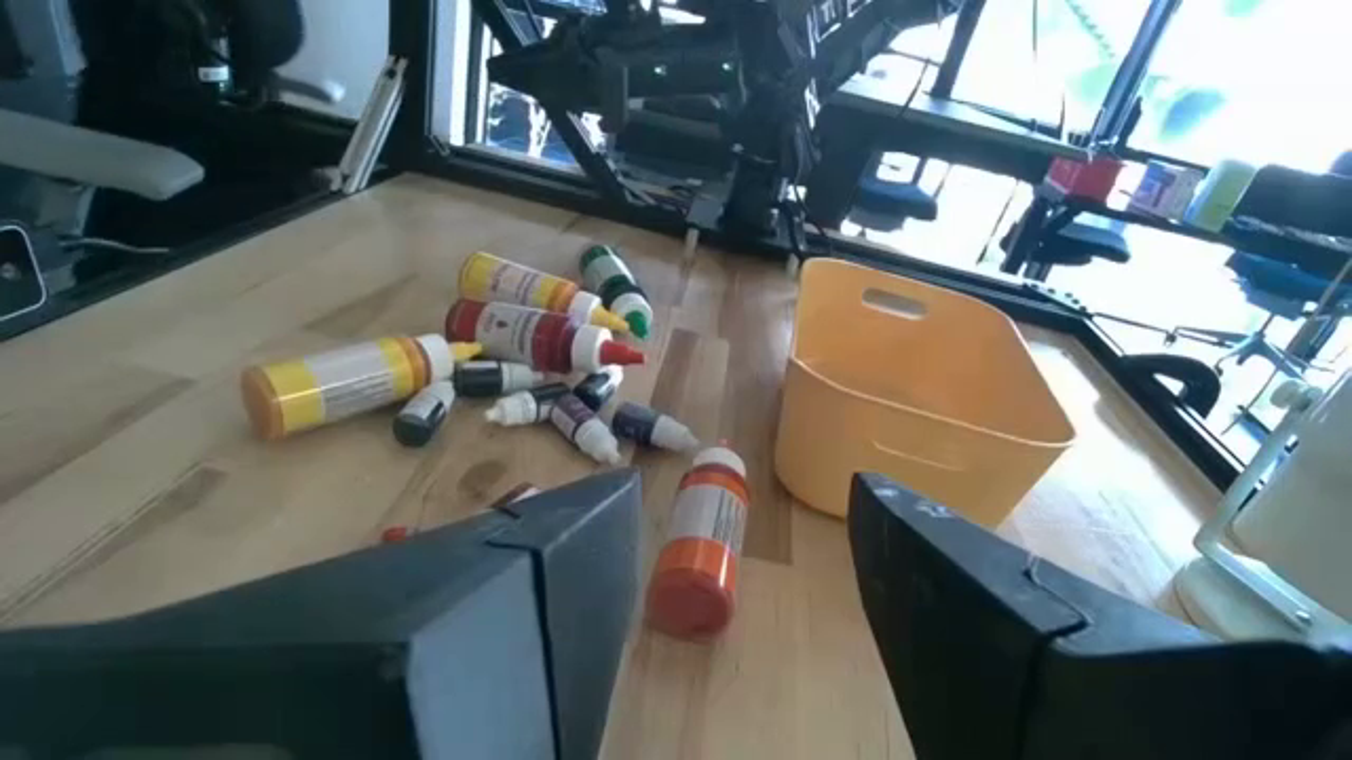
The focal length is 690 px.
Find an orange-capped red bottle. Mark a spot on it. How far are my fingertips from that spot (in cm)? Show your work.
Where the fingertips would meet: at (753, 499), depth ~ 10.9 cm
Orange-capped red bottle: at (691, 587), depth ~ 25.7 cm
Forward = object depth - fingertip depth = 25.7 - 10.9 = 14.8 cm
Right of the fingertips ~ -0.9 cm
Down from the fingertips ~ 5.8 cm
Distance = sqrt(forward**2 + right**2 + down**2) = sqrt(14.8**2 + (-0.9)**2 + 5.8**2) = 15.9 cm
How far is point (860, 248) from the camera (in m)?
0.767
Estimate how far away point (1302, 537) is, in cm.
31.0
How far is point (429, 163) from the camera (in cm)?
70.1
